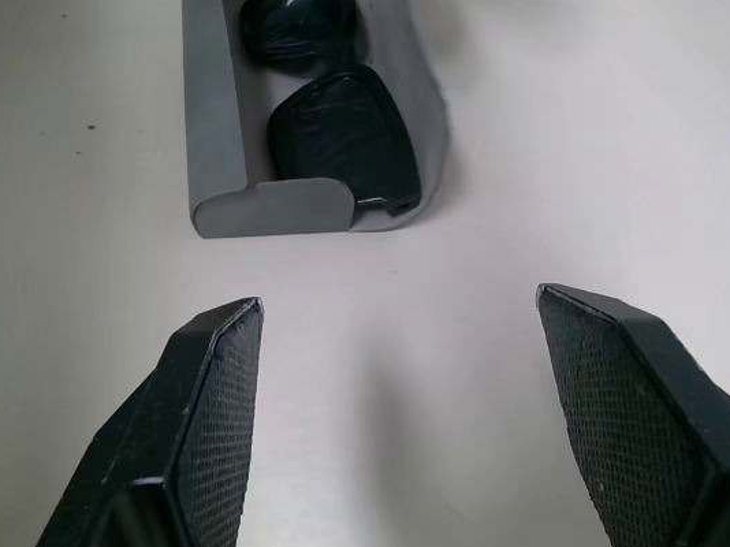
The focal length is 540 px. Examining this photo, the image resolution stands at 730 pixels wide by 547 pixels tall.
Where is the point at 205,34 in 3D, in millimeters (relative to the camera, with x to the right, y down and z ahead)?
(-66, -100, 223)

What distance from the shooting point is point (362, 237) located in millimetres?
209

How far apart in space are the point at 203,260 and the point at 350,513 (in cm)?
9.9

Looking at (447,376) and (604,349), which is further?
(447,376)

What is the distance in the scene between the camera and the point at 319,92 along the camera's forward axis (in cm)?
21.2

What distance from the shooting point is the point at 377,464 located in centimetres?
16.8

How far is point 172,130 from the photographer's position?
0.722ft

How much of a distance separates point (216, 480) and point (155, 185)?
0.529ft

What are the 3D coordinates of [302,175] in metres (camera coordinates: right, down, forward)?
(-0.023, -0.036, 0.201)

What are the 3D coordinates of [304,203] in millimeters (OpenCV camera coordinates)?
(-22, -25, 194)

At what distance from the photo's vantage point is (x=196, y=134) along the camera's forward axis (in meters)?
0.201

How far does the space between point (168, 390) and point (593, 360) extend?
0.060 m

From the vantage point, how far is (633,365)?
0.070 meters

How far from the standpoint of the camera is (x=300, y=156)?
20.4 cm

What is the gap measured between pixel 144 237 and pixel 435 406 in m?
0.119

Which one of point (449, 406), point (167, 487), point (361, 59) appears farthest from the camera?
point (361, 59)

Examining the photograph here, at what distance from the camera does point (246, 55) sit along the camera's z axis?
234 millimetres

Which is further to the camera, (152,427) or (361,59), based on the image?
(361,59)

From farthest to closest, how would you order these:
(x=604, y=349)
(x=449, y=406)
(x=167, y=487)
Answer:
(x=449, y=406) > (x=604, y=349) > (x=167, y=487)

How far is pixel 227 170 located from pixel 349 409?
0.092m

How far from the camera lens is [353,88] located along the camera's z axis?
210 millimetres

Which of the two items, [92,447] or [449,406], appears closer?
[92,447]

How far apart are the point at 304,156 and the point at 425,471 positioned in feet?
0.391
